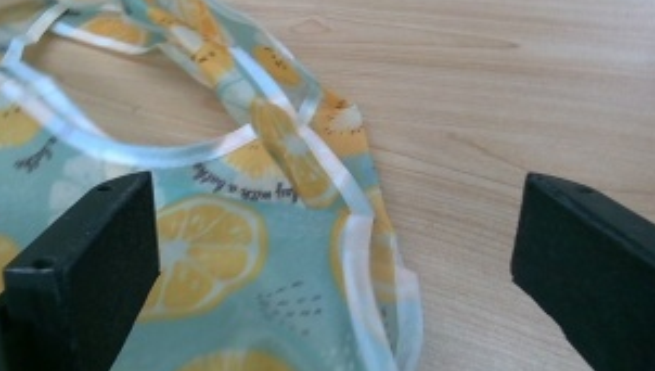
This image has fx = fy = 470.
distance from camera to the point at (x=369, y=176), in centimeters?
18.9cm
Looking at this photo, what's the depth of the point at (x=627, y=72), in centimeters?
21.3cm
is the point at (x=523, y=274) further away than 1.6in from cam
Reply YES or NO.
YES
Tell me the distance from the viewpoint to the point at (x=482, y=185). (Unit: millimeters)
192mm
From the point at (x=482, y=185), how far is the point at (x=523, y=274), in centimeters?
9.8cm
